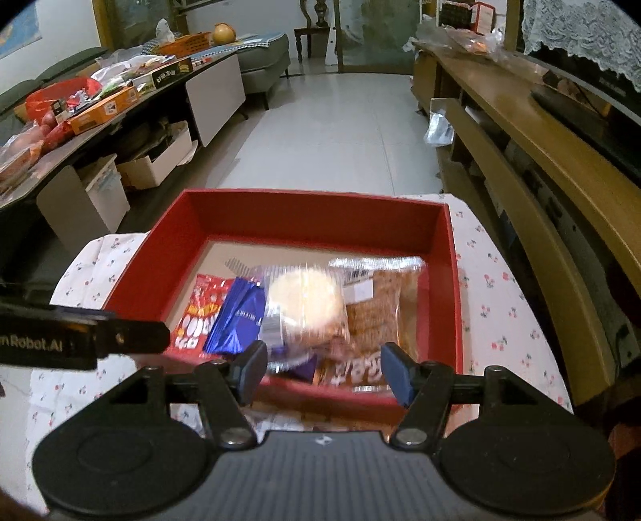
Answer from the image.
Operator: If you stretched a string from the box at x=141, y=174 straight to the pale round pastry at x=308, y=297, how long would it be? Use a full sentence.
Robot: The direct distance between the box at x=141, y=174 and the pale round pastry at x=308, y=297 works out to 780 mm.
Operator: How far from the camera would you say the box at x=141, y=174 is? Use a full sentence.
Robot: The range from the camera to the box at x=141, y=174 is 715 mm.
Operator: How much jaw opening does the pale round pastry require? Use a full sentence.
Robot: The real width of the pale round pastry is roughly 55 mm.
